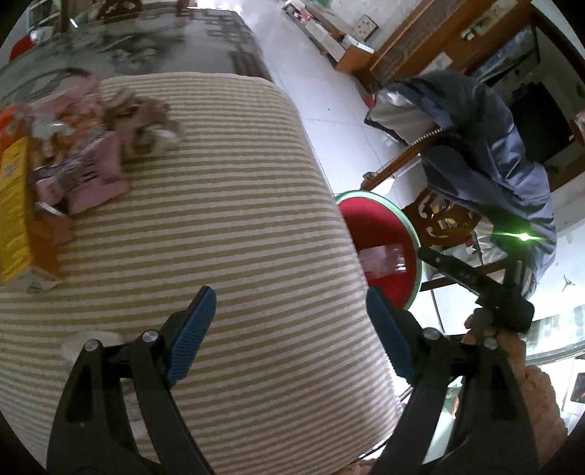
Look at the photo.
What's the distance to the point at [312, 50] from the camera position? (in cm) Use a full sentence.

The point at [312, 50] has a depth from the camera of 189.4 centimetres.

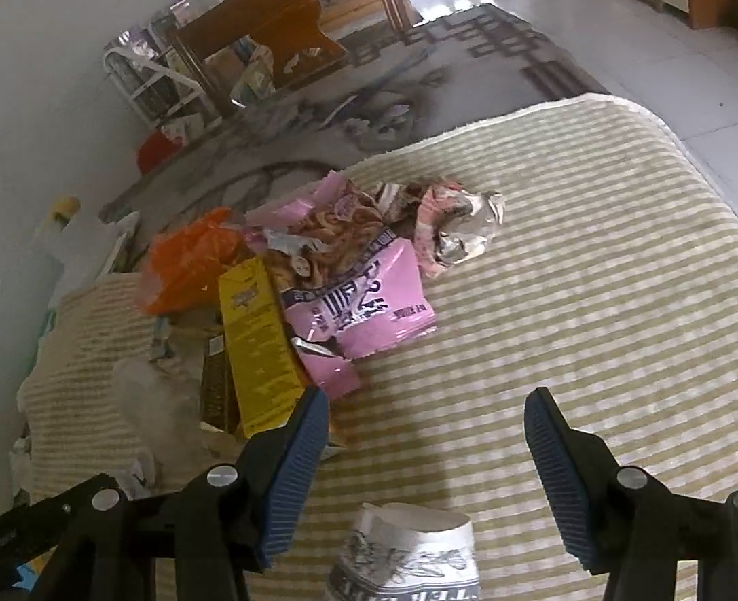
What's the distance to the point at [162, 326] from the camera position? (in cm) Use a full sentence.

The point at [162, 326] has a depth from the camera of 29.4 centimetres.

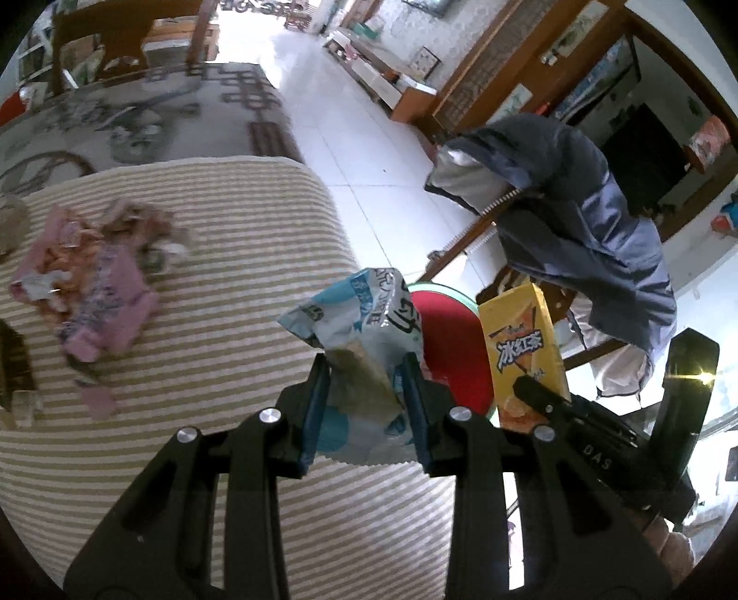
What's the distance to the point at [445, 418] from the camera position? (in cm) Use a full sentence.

The point at [445, 418] has a depth from the camera of 7.6 centimetres.

